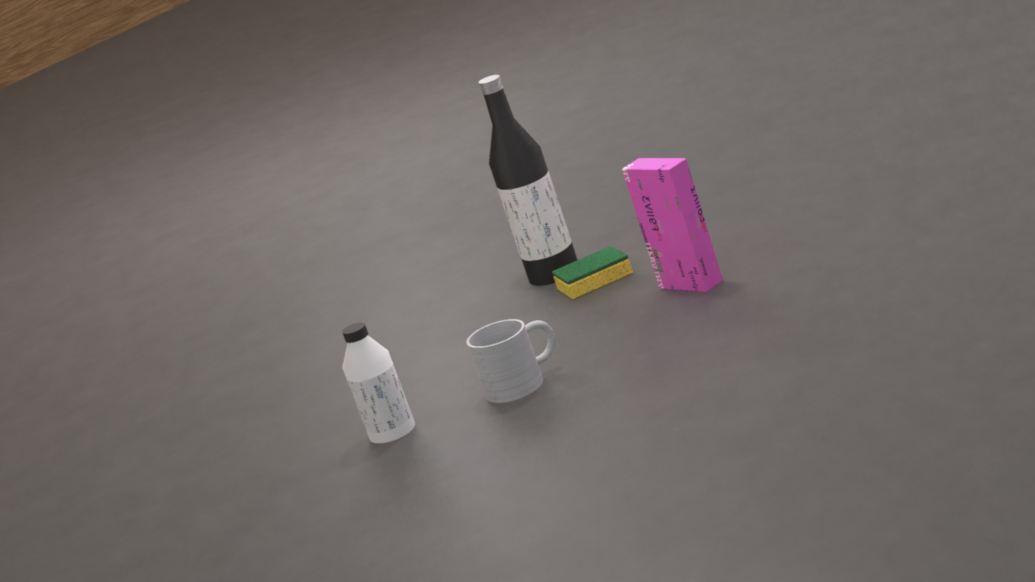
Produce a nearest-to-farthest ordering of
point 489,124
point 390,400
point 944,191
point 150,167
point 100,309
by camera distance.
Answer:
point 390,400 → point 944,191 → point 100,309 → point 489,124 → point 150,167

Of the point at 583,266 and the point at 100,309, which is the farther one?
the point at 100,309

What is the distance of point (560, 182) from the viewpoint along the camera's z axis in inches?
128.03

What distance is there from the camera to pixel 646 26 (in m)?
4.015

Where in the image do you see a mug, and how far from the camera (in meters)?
(508,359), 2.470 meters

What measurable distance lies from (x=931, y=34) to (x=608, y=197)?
2.210 feet

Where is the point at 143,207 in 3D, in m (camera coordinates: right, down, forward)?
(-0.741, -0.166, 3.958)

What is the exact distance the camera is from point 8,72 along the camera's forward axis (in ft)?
18.799

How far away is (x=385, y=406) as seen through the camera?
2.476m

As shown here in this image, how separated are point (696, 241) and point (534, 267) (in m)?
0.310

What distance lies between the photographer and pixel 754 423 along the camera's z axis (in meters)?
2.217

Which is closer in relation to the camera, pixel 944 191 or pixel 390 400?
pixel 390 400

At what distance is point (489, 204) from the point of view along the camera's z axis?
3263 mm

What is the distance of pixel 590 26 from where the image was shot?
13.666ft

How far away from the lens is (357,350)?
8.078 feet

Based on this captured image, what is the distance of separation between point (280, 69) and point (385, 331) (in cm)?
201.9

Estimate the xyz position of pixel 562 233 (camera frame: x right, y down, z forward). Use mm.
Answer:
(64, -82, 2819)

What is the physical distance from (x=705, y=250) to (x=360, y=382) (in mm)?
491

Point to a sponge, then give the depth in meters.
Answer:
[592, 272], 2.741 meters
